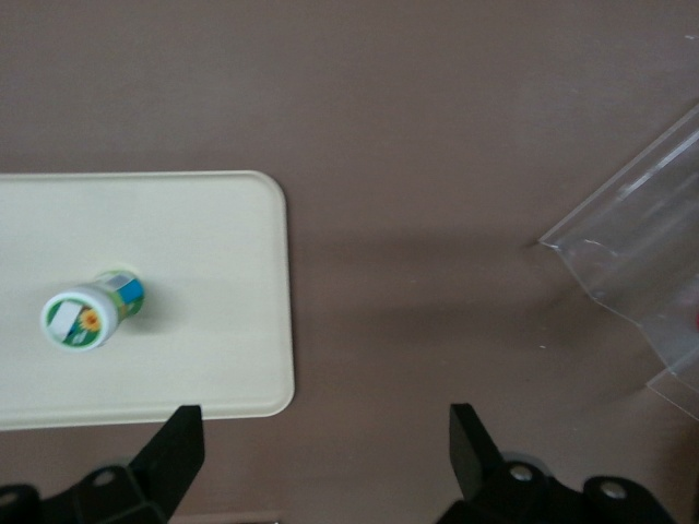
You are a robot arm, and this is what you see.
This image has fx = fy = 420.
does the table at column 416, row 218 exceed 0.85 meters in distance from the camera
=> No.
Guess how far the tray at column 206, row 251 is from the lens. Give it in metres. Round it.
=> 0.43 meters or so.
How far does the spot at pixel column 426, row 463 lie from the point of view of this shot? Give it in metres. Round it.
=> Somewhere near 0.51 meters.
